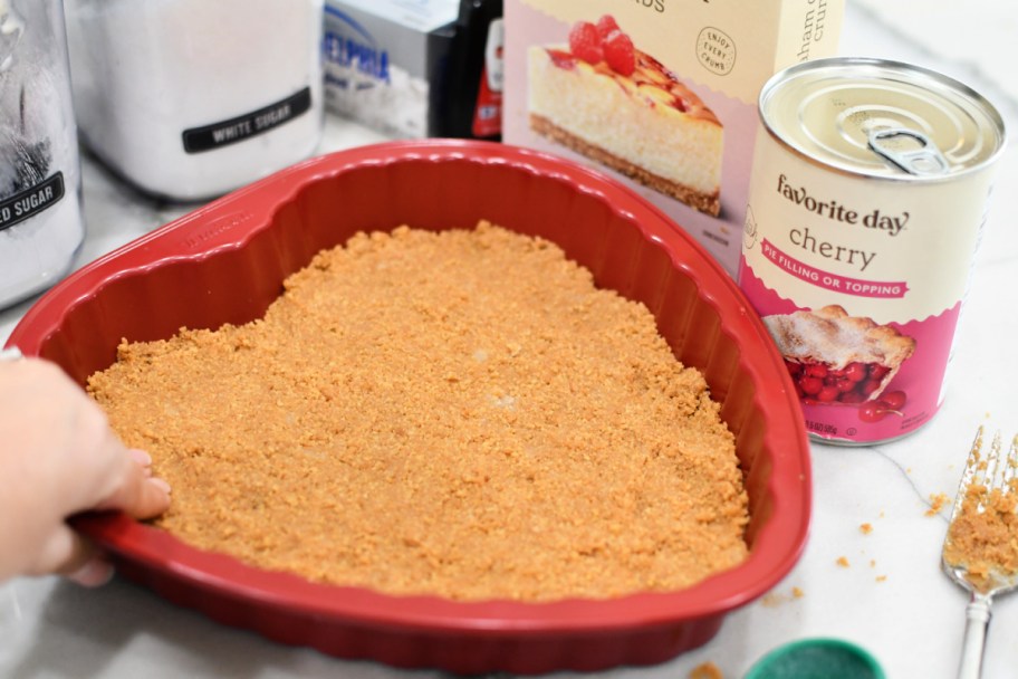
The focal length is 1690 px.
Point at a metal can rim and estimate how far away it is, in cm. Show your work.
Location: (895, 66)
Opposite edges: (759, 95), (1007, 135)
Size in pixels = sqrt((1007 - 759)^2 + (135 - 95)^2) = 251 px
True size: about 8.8 cm
Distance = focal length * true size / size in pixels = 1690 * 8.8 / 251 = 59.3 cm
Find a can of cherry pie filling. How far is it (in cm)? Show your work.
Location: (866, 236)
Opposite edges: (856, 443), (876, 61)
Size in pixels = sqrt((876 - 856)^2 + (443 - 61)^2) = 383 px
True size: about 13.2 cm
Distance = focal length * true size / size in pixels = 1690 * 13.2 / 383 = 58.2 cm
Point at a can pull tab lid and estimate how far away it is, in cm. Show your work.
Location: (909, 155)
Opposite edges: (870, 134), (950, 169)
Size in pixels = sqrt((950 - 870)^2 + (169 - 134)^2) = 87 px
True size: about 2.9 cm
Distance = focal length * true size / size in pixels = 1690 * 2.9 / 87 = 56.3 cm
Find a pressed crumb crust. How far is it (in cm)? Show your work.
Location: (441, 428)
Opposite edges: (88, 388), (736, 459)
Size in pixels = sqrt((736 - 88)^2 + (459 - 388)^2) = 652 px
True size: about 23.3 cm
Distance = focal length * true size / size in pixels = 1690 * 23.3 / 652 = 60.4 cm
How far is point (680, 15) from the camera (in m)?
0.638
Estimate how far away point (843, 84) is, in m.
0.604
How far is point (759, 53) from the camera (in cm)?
61.9
